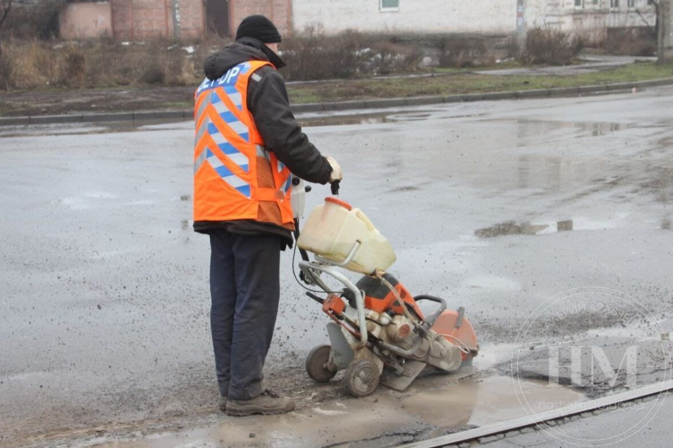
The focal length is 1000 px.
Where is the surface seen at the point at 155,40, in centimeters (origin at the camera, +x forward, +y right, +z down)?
(4468, -808, -819)

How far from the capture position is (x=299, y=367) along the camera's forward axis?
226 inches

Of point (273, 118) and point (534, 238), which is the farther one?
point (534, 238)

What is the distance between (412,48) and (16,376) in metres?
27.4

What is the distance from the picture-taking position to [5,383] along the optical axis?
215 inches

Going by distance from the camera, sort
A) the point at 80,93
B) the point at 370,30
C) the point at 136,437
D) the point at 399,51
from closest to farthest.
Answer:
the point at 136,437
the point at 80,93
the point at 399,51
the point at 370,30

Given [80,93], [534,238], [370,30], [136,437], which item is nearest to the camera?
[136,437]

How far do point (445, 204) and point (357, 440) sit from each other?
557 cm

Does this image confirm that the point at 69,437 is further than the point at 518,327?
No

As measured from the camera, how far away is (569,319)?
254 inches

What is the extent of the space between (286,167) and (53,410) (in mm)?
1726

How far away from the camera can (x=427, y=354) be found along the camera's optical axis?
528 centimetres

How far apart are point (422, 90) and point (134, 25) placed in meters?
29.4

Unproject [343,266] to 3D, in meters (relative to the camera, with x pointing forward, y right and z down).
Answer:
(5.00, 0.03, 0.21)

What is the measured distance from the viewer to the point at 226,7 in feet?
164

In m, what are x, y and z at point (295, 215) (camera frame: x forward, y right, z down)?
(4.98, -0.20, -0.04)

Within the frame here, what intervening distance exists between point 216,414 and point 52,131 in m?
14.2

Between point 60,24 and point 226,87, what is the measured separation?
4744 centimetres

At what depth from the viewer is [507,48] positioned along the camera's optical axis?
119 feet

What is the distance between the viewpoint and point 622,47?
134 feet

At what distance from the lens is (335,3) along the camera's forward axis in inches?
1926

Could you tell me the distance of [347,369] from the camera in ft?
16.8

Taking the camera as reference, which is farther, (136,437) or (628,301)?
(628,301)
